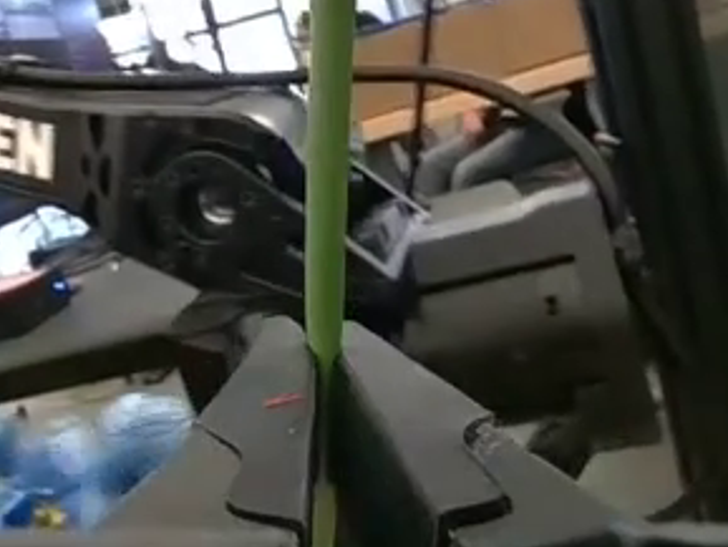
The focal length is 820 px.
Query: Does the point at (661, 94) appear deeper in the image than the point at (580, 437)? Return JSON.
Result: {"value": true}
Query: Say the depth of the point at (545, 86). In centimeters, please. Return JSON.
Result: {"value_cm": 189.4}
Query: Find the distance between the point at (683, 460) and the camera. In centimeters, please. Return JSON.
Result: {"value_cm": 39.7}
